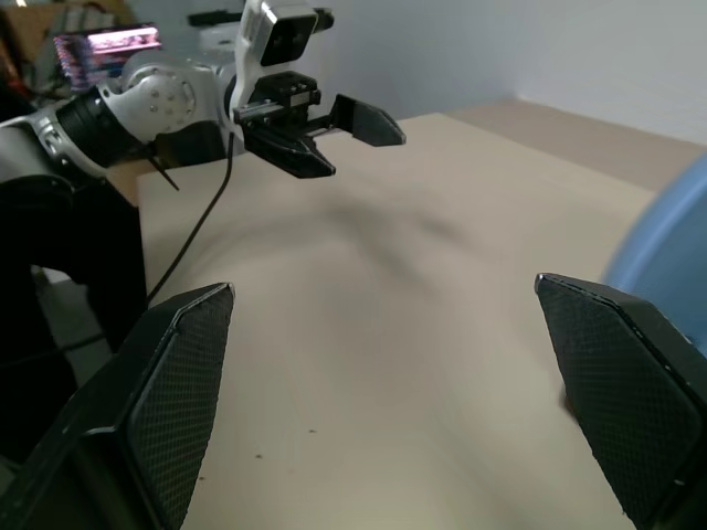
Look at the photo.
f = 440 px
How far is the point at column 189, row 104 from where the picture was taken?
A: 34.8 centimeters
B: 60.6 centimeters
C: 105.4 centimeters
A

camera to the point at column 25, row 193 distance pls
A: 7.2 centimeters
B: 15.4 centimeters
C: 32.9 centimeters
C

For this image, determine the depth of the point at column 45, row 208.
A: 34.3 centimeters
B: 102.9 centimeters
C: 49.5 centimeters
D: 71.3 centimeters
A

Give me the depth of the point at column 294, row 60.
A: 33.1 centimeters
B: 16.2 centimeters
A

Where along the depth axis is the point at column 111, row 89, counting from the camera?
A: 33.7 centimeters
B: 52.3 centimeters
A

